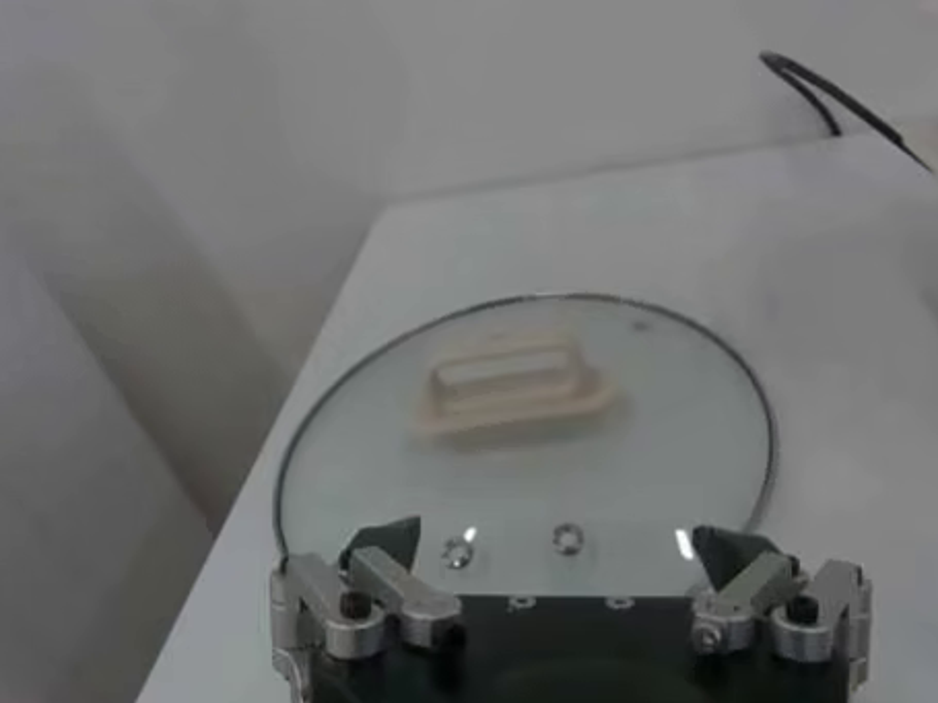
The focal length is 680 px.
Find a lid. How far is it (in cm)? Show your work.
Position in the image: (553, 425)
Endpoints: (291, 445), (774, 445)
Apparent span = 774 − 291 = 483 px
True span ≈ 28.1 cm
Distance = focal length × true span ÷ apparent span = 680 × 28.1 ÷ 483 = 39.6 cm
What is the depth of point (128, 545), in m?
0.688
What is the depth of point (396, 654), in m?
0.145
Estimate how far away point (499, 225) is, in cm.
61.9
